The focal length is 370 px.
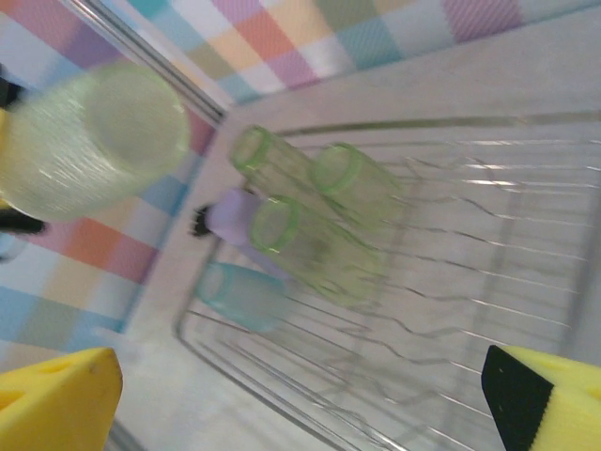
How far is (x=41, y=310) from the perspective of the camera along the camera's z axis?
700 mm

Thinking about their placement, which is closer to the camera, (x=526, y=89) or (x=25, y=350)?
(x=526, y=89)

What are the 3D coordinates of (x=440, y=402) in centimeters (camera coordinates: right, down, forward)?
(13.8, 16.8, 34.9)

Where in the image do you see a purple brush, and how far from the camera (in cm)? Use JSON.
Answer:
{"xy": [233, 214], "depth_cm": 42.4}

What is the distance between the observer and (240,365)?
0.523 m

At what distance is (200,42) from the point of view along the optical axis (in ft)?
2.458

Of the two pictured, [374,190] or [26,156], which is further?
[374,190]

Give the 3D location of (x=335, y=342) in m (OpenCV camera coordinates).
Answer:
(0.048, 0.140, 0.446)

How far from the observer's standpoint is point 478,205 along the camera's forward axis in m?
0.409

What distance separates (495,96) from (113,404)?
51.9 cm

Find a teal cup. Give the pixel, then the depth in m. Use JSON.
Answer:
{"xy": [239, 293], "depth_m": 0.448}

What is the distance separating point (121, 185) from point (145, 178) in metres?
0.014

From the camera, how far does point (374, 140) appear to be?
21.92 inches

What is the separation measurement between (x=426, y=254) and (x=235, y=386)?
0.316 m

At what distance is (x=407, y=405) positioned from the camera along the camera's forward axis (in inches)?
14.43

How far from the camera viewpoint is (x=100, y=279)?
2.550 feet

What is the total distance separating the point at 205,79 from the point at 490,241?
2.385 feet

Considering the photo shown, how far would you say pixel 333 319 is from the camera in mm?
463

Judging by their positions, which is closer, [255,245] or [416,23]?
[255,245]
